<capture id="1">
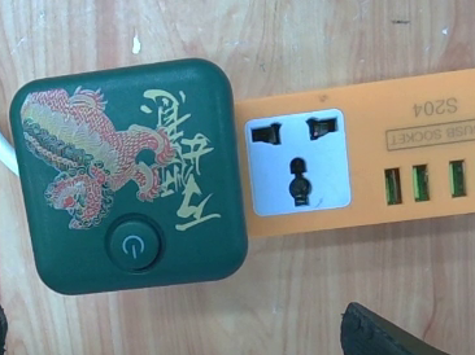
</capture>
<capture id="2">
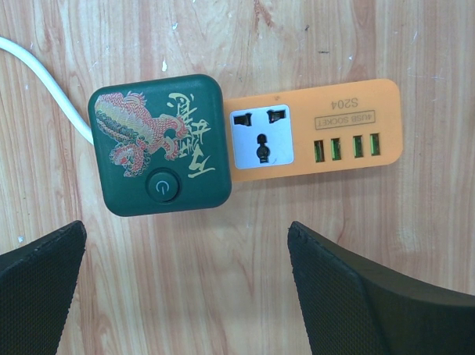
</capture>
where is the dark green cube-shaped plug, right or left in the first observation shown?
left
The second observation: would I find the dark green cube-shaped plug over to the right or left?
left
